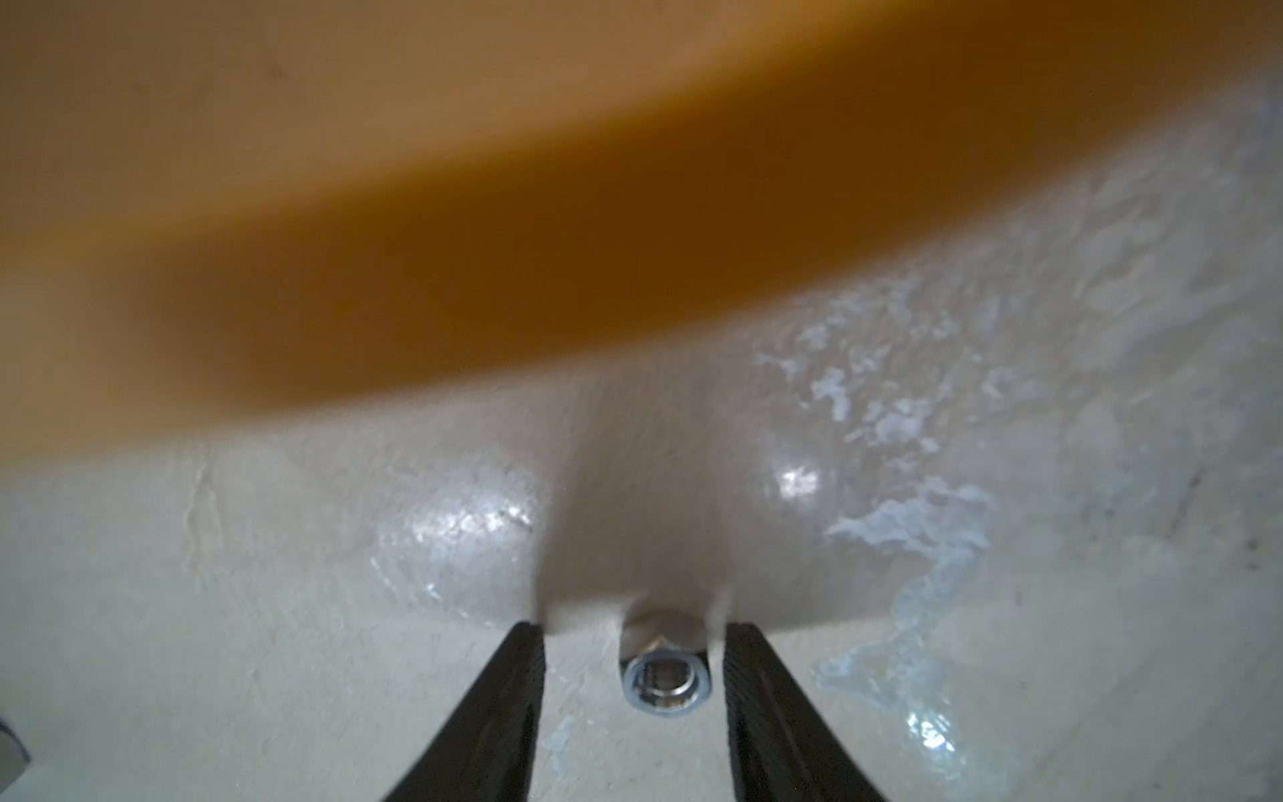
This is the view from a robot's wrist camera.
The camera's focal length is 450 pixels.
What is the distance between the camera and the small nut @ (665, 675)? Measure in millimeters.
Close to 99 mm.
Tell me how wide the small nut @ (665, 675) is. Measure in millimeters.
roughly 19 mm
